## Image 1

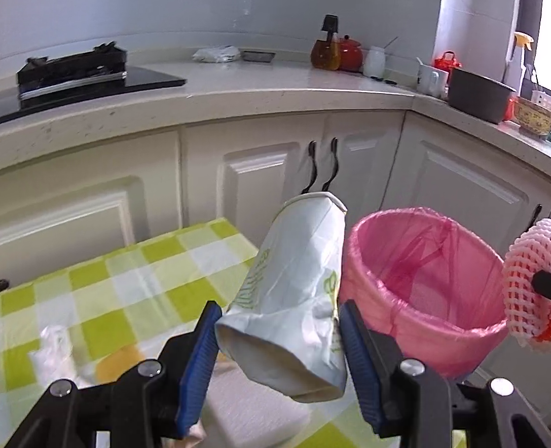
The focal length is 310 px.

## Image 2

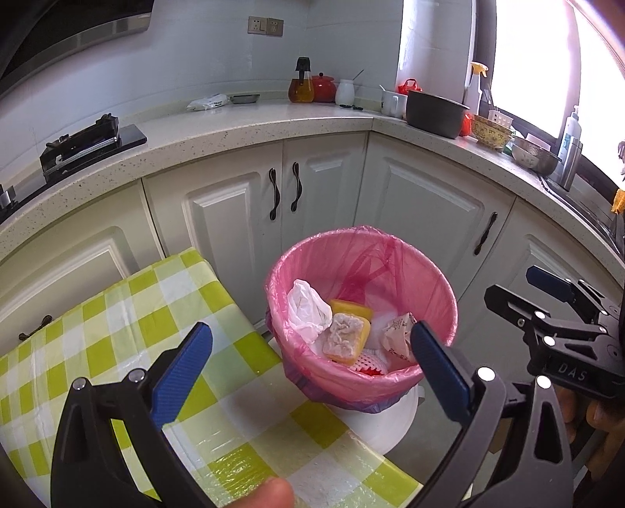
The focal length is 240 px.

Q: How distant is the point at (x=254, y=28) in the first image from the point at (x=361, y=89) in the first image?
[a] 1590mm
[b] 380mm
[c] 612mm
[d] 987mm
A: [c] 612mm
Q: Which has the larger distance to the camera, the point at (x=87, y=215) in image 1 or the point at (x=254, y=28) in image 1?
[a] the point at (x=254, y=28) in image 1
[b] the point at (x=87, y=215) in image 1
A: [a] the point at (x=254, y=28) in image 1
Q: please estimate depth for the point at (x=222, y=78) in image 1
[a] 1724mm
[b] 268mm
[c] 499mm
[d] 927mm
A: [c] 499mm
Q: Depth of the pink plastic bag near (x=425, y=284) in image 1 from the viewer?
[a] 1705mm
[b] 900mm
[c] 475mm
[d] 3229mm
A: [c] 475mm
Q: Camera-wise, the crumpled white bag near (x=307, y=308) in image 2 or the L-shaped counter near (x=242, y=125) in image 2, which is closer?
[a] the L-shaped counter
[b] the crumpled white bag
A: [b] the crumpled white bag
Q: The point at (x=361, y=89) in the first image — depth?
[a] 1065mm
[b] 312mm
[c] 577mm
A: [c] 577mm
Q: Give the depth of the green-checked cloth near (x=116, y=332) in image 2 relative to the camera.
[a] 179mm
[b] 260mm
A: [b] 260mm
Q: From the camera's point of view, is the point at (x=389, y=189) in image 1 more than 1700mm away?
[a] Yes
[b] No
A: [b] No
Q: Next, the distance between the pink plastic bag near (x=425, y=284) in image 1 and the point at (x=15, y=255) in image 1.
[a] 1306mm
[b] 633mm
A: [b] 633mm
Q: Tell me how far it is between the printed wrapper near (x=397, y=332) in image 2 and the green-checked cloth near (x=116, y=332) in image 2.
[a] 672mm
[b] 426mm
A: [b] 426mm
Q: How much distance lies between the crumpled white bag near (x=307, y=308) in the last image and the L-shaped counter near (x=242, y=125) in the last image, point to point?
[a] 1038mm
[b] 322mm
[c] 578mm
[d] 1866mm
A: [b] 322mm
